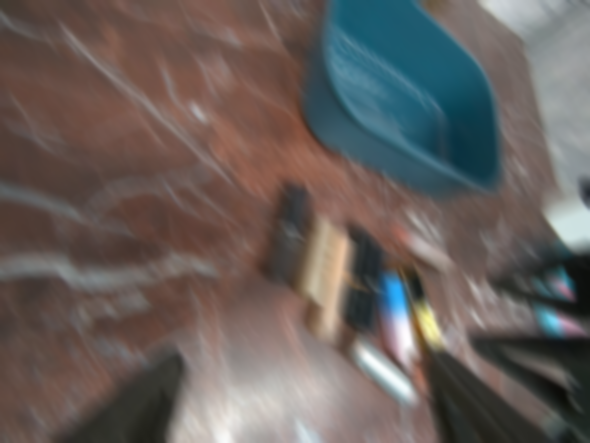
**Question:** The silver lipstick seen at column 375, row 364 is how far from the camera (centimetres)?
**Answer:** 20.7 centimeters

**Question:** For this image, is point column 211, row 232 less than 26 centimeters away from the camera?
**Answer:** Yes

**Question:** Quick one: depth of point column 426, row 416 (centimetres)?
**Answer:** 24.9 centimeters

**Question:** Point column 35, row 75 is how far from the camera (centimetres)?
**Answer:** 15.8 centimeters

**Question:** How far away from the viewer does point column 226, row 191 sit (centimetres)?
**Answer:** 19.8 centimeters

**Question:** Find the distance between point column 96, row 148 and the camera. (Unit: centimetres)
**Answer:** 16.5 centimeters

